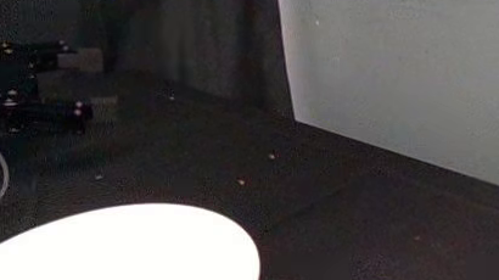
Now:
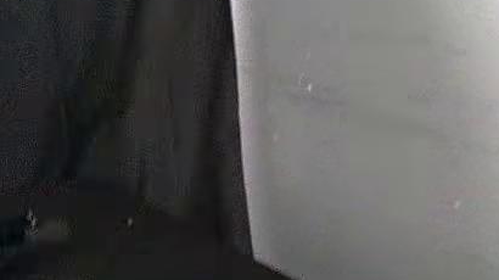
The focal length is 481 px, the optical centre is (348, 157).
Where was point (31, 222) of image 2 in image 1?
[63, 47]
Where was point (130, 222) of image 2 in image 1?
[172, 95]
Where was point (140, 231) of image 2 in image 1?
[181, 104]
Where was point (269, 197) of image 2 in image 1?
[313, 92]
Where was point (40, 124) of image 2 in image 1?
[75, 9]
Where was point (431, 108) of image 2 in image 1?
out of view
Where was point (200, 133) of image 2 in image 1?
[238, 21]
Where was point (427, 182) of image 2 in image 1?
[484, 49]
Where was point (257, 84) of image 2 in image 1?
out of view
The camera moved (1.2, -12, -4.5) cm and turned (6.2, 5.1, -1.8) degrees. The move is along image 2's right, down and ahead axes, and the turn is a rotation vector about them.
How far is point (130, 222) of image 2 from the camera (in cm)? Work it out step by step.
Same point in image 1: (172, 95)
Lens distortion: small
Corrected for the turn = (172, 95) rotated by (-6.2, -5.1, 1.8) degrees = (125, 140)
Shift in y = 140 − 222 = -82 px
Pixels from centre = 140 − 157 = -17 px
Depth = (focal length × move down − pixels from centre × move ahead) ÷ shift = (481 × (-12) − (-17) × (-4.5)) ÷ (-82) = (-5772 − 76.5) ÷ (-82) = -5848.5 ÷ (-82) = 71.3 cm
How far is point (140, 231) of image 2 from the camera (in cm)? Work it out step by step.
Same point in image 1: (181, 104)
Lens distortion: small
Corrected for the turn = (181, 104) rotated by (-6.2, -5.1, 1.8) degrees = (134, 149)
Shift in y = 149 − 231 = -82 px
Pixels from centre = 149 − 157 = -8 px
Depth = (focal length × move down − pixels from centre × move ahead) ÷ shift = (481 × (-12) − (-8) × (-4.5)) ÷ (-82) = (-5772 − 36) ÷ (-82) = -5808 ÷ (-82) = 70.8 cm
